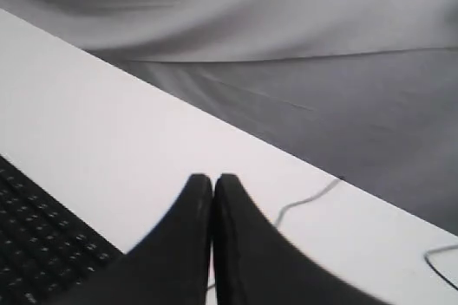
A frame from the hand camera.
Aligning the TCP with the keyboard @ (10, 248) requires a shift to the left.
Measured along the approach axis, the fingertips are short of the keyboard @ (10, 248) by 0.263 m.
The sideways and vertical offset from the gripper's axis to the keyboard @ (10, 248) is 0.199 m left and 0.215 m down.
